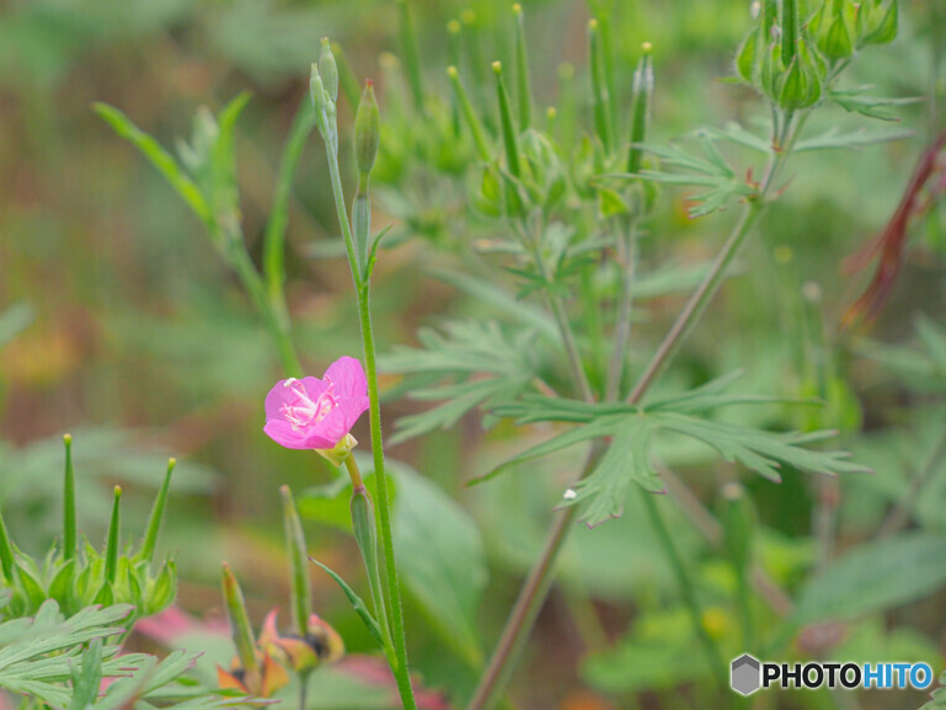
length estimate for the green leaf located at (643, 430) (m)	0.05
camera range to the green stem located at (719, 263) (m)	0.18
